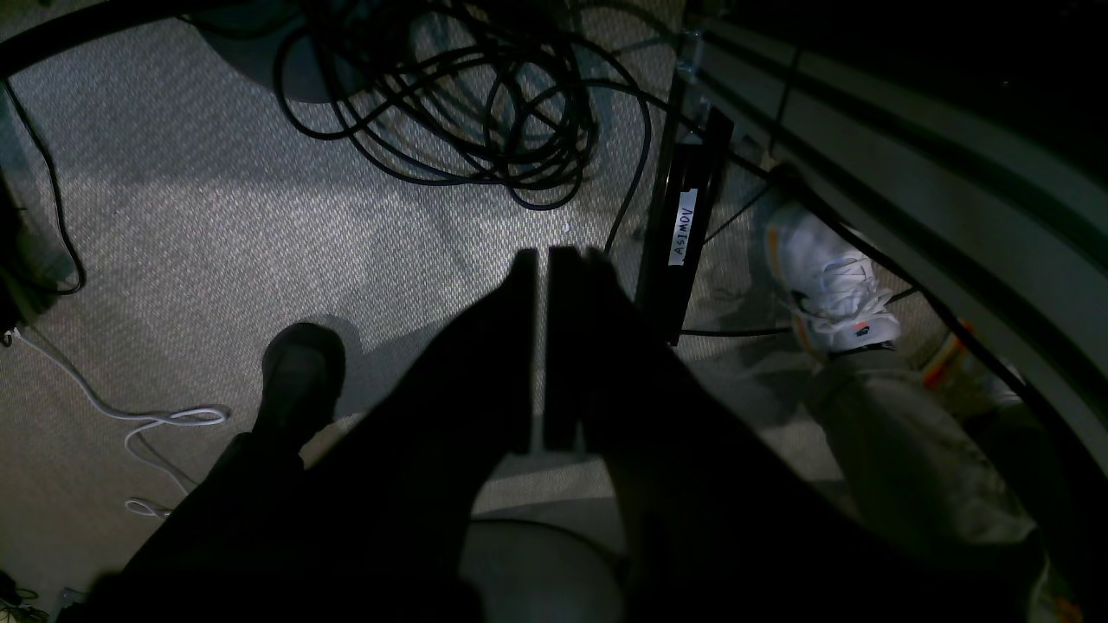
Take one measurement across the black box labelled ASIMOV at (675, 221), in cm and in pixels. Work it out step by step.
True size ≈ 7.8 cm
Endpoints: (650, 214), (706, 230)
Size in the image = sqrt((706 - 650)^2 + (230 - 214)^2) = 58 px
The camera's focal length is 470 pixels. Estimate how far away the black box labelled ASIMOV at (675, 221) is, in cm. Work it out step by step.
Distance = focal length * true size / size in the image = 470 * 7.8 / 58 = 63.2 cm
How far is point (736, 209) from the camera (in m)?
0.679
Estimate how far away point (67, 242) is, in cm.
72.3
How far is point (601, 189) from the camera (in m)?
0.656
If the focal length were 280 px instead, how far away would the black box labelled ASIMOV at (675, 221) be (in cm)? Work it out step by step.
Distance = focal length * true size / size in the image = 280 * 7.8 / 58 = 37.7 cm
